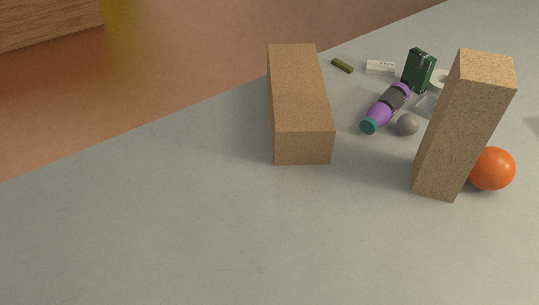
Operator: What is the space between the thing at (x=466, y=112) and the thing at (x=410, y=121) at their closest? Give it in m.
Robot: 0.050m
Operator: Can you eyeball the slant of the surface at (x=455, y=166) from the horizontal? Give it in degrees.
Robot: 90 deg
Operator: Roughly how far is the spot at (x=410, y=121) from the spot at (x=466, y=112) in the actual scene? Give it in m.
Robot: 0.190m
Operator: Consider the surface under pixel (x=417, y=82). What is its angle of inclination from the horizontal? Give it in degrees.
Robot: 90 deg
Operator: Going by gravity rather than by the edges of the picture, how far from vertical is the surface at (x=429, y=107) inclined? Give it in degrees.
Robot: 90 deg
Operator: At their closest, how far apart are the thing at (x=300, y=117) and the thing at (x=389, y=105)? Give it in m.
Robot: 0.061m
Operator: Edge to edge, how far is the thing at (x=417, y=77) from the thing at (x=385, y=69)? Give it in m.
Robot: 0.020m
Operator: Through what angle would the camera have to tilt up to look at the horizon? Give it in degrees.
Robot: 46 deg
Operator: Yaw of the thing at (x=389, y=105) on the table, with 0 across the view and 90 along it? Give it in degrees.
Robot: 52 deg
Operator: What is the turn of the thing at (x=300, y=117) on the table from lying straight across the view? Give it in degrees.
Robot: 87 deg
